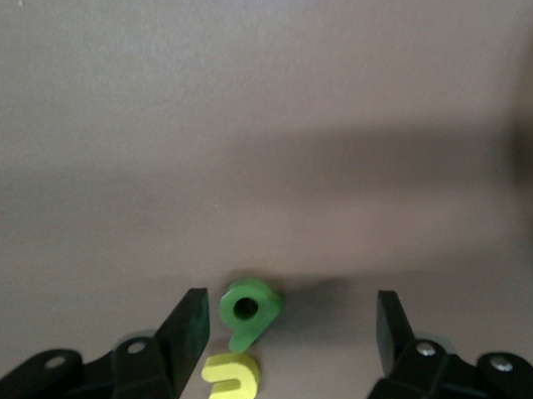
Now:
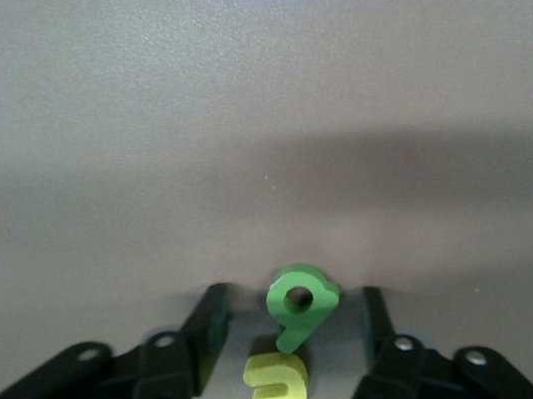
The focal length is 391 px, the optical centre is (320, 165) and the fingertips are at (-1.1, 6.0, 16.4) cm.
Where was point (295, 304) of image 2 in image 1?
[244, 312]
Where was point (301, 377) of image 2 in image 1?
[252, 373]
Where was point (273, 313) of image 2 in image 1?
[224, 320]
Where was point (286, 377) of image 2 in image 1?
[239, 373]
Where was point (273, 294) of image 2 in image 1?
[224, 304]
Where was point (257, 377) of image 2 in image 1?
[214, 374]
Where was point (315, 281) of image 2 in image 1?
[261, 293]
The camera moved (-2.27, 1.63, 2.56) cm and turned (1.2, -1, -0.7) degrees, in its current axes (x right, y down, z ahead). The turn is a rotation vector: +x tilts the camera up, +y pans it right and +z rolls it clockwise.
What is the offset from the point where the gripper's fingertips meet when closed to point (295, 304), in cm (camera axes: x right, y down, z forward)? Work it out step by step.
Match in image 1: (244, 312)
Lens distortion: small
Corrected for the turn = (244, 312) rotated by (-1.2, 1, 0.7) degrees = (249, 320)
Shift in x = 249 - 295 = -46 px
Pixels from centre = 249 - 320 = -71 px
Depth = (focal length * move right - pixels from centre * move ahead) / shift = (391 * (-2.27) - (-71) * 2.56) / (-46) = (-887.57 - (-181.76)) / (-46) = -705.81 / (-46) = 15.3 cm
Right of the camera = (x - centre x) * depth / focal length = (295 - 320) * 15.3 / 391 = -1.0 cm
Down from the camera = (y - centre y) * depth / focal length = (304 - 165) * 15.3 / 391 = 5.4 cm
From the fingertips = (right, down, depth) - fingertips = (-1.0, 5.4, 15.3) - (-1.1, 6.0, 16.4) = (0.1, -0.6, -1.1) cm
Between the fingers? yes
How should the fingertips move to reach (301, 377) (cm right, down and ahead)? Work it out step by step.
Match in image 1: (252, 373)
Lens distortion: small
Corrected for the turn = (252, 373) rotated by (-1.2, 1, 0.7) degrees = (256, 382)
Shift in x = 256 - 301 = -45 px
Pixels from centre = 256 - 320 = -64 px
Depth = (focal length * move right - pixels from centre * move ahead) / shift = (391 * (-2.27) - (-64) * 2.56) / (-45) = (-887.57 - (-163.84)) / (-45) = -723.73 / (-45) = 16.1 cm
Right of the camera = (x - centre x) * depth / focal length = (301 - 320) * 16.1 / 391 = -0.8 cm
Down from the camera = (y - centre y) * depth / focal length = (377 - 165) * 16.1 / 391 = 8.7 cm
From the fingertips = (right, down, depth) - fingertips = (-0.8, 8.7, 16.1) - (-1.1, 6.0, 16.4) = (0.3, 2.7, -0.3) cm
Between the fingers? no
